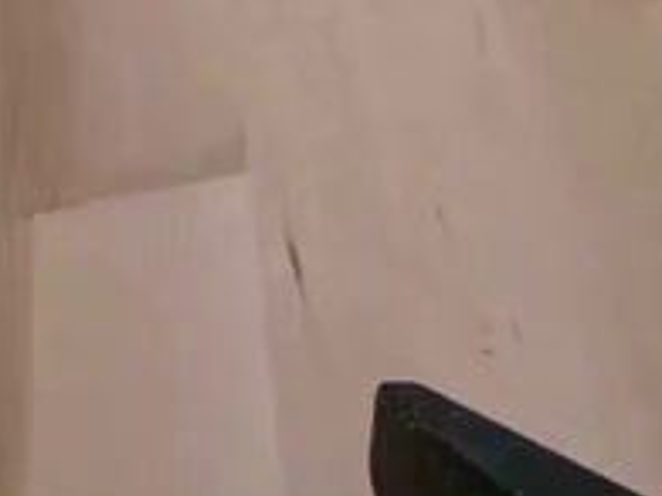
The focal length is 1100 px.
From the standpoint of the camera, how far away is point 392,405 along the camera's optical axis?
10.8 cm

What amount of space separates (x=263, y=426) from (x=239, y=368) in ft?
0.03

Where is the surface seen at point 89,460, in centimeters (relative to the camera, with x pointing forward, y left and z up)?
(17.3, 3.8, -3.4)

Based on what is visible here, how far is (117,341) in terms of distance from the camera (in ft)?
0.60

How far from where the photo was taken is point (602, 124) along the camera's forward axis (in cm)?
19.1

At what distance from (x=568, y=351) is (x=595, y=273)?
13 millimetres

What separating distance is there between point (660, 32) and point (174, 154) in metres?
0.08

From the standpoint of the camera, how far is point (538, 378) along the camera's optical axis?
0.17m

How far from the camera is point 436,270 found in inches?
7.15

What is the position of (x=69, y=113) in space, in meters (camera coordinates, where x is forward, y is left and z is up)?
(0.205, 0.050, 0.026)

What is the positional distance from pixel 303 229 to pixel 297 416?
3.2 cm

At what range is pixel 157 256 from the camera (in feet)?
0.62

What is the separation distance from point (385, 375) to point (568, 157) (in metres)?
0.05

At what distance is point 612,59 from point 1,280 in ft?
0.36

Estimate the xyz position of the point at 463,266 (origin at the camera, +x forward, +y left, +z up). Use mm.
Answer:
(182, -19, -3)

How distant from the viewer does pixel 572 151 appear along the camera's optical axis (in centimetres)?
18.9

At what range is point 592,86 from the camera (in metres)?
0.19

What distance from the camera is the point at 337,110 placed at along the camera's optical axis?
198 mm
